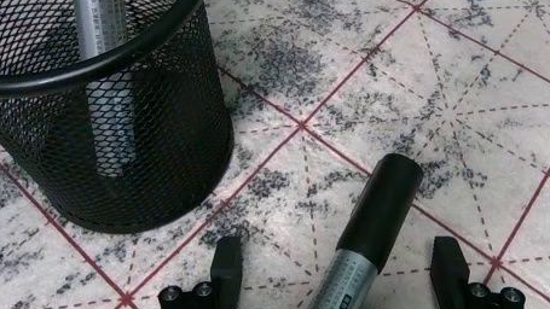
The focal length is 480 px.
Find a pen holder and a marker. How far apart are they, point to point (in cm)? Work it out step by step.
Pen holder: at (162, 139), depth ~ 15.8 cm
Marker: at (357, 264), depth ~ 16.8 cm
Offset in the image plane ~ 8.0 cm
Depth offset = 16.8 - 15.8 = 1.0 cm
Straight-line distance = sqrt(offset in the image plane**2 + depth offset**2) = sqrt(8.0**2 + 1.0**2) = 8.1 cm
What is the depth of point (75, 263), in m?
0.179
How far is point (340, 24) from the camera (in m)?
0.259
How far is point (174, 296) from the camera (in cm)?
13.4
